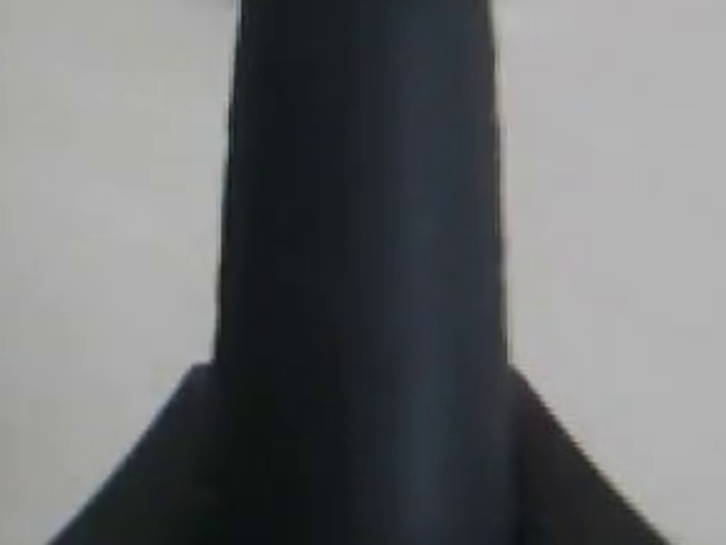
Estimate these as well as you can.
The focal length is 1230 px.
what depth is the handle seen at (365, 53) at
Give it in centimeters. Estimated at 8.2 cm.
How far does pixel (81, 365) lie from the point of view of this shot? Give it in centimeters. I'd say 23.3 cm.
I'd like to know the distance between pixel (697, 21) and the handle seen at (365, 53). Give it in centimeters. About 17.8 cm, straight-line.
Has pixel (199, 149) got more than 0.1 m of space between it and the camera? yes
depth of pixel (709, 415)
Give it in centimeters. Depth: 21.5 cm.
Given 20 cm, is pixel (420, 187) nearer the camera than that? yes
